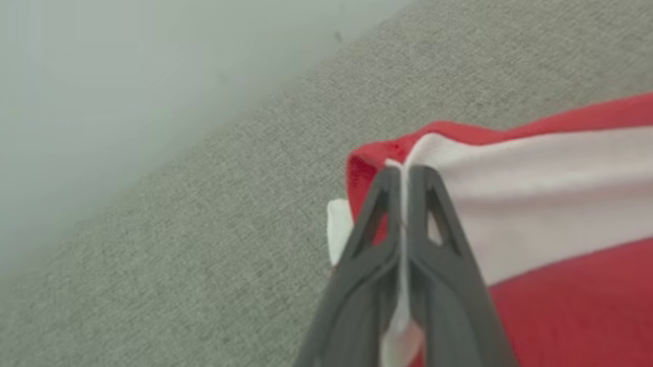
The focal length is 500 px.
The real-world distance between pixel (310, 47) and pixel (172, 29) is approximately 106 mm.
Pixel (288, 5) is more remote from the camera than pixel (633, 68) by 208 mm.
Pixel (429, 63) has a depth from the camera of 212 mm.
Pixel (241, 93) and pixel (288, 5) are 77 mm apart.
